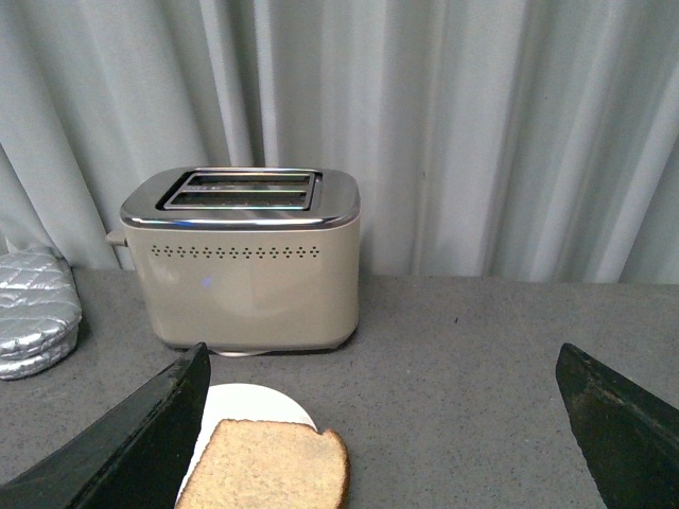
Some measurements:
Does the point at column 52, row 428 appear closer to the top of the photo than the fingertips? No.
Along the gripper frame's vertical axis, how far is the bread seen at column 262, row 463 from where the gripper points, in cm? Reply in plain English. The TCP, moving up or down in the tool frame to center on the bread seen at column 262, row 463, needs to go 26.3cm down.
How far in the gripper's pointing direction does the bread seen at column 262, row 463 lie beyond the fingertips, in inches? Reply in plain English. Along the gripper's pointing direction, the bread seen at column 262, row 463 lies ahead of the fingertips by 5.8in.
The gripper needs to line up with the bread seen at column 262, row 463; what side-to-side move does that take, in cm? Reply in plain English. Seen from the wrist camera, the bread seen at column 262, row 463 is offset from the fingertips by 7.5cm to the left.
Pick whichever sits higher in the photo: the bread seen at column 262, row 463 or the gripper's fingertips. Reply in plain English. In the photo, the gripper's fingertips appear higher than the bread seen at column 262, row 463.
